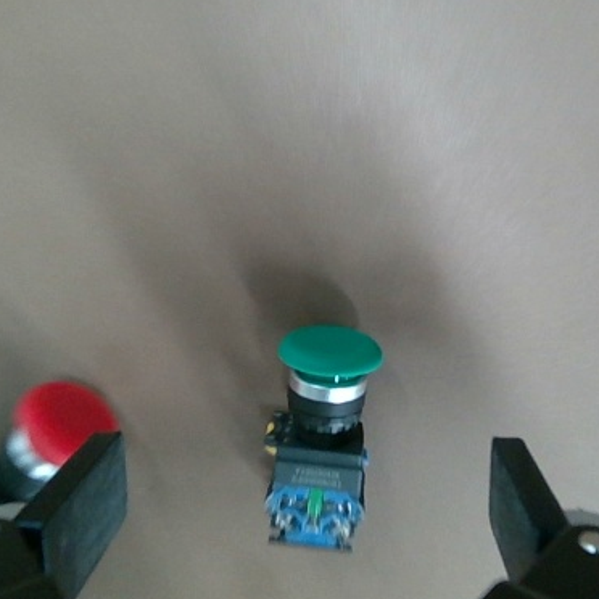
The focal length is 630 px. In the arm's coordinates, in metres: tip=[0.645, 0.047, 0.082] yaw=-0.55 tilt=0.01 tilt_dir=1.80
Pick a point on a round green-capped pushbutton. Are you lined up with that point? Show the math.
Round green-capped pushbutton: pixel (324, 353)
Going straight down, the gripper lands at: (323, 378)
Gap right in the image ≈ 0.000 m
Gap up in the image ≈ 0.006 m
Image right, in the arm's axes = (cos(yaw), sin(yaw)) = (cos(-0.55), sin(-0.55)) = (0.853, -0.523)
Image up, in the arm's axes = (-sin(yaw), cos(yaw)) = (0.523, 0.853)
Move = gap right · image right + gap up · image up = 0.000 · (0.853, -0.523) + 0.006 · (0.523, 0.853) = (0.003, 0.005) m
New position = tip + move = (0.645, 0.047) + (0.003, 0.005) = (0.648, 0.052) m
Distance to move = √(0.003² + 0.005²) = 0.006 m
Lined up (within 0.02 m)? 0.006 < 0.02, so yes
